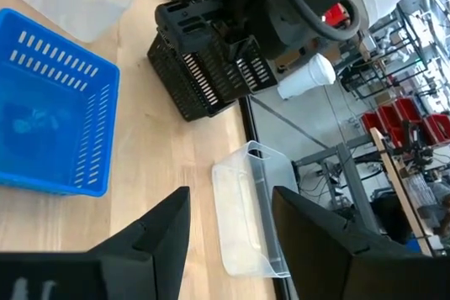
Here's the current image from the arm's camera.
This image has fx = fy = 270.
Prompt: How far to the side of the end effector does the blue basket near <29, 135> lie? Use millimetres. Leave out the unit. Use signs: + is right.
Response: -180

Prompt: Please report the left/right offset of the black basket near <206, 81> from the gripper. Use millimetres. Leave out the unit. Positive means right.
Response: -9

Prompt: From the fingertips, how far forward (along the gripper axis) is the black basket near <206, 81>? Use millimetres. Leave out the unit.
Response: 319

Prompt: Would the hand remain short of the blue basket near <29, 135> following a 300 mm forward move along its axis? Return a boolean.
Response: False

